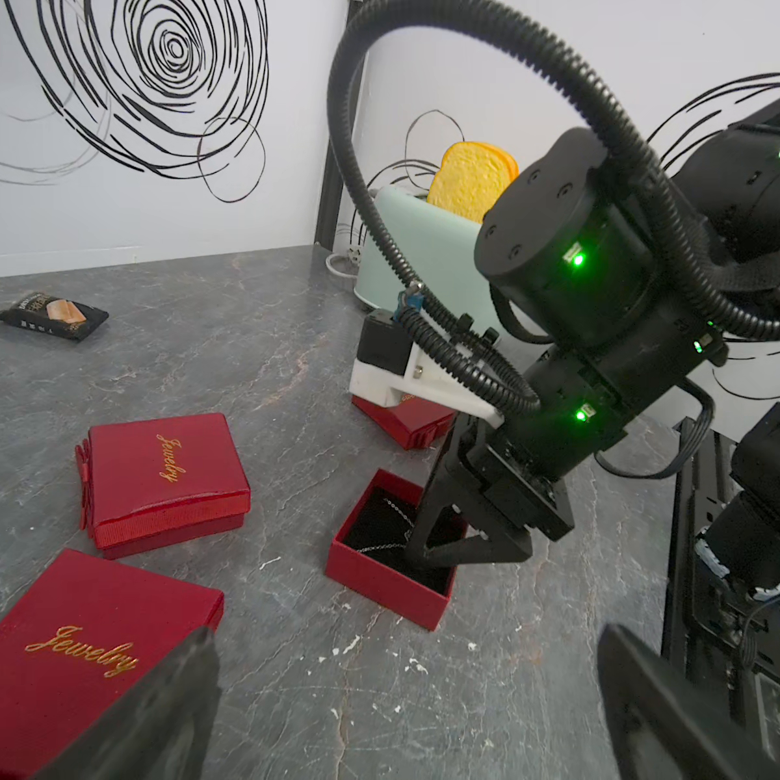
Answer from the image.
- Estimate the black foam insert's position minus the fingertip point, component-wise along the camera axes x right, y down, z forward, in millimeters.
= (-15, 33, 226)
